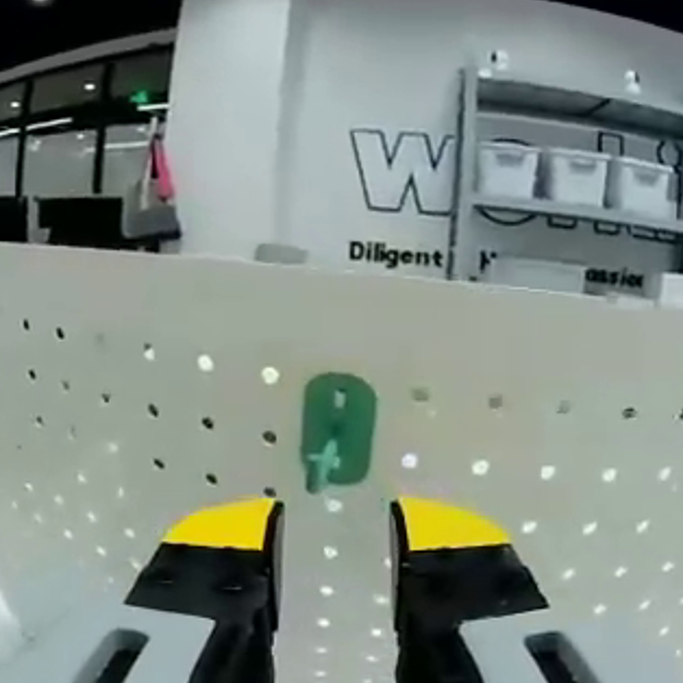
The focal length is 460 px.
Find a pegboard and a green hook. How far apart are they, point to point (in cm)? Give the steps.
Pegboard: at (547, 468), depth ≈ 14.3 cm
Green hook: at (336, 429), depth ≈ 15.7 cm
Difference in the image plane ≈ 7.7 cm
Depth difference = 15.7 - 14.3 = 1.4 cm
Distance = √(difference in the image plane² + depth difference²) = √(7.7² + 1.4²) = 7.8 cm
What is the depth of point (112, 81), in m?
3.224
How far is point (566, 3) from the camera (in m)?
2.155
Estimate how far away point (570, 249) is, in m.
2.348
